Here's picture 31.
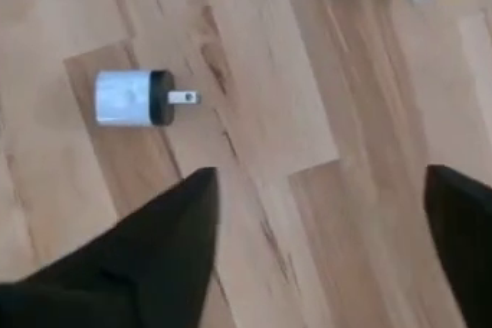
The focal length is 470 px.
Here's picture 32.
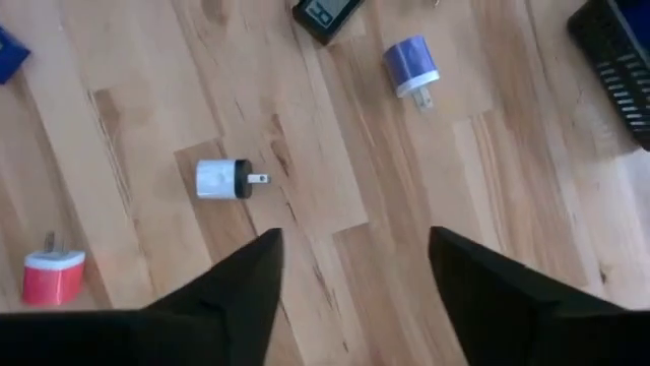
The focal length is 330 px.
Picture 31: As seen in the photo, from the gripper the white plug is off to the left.
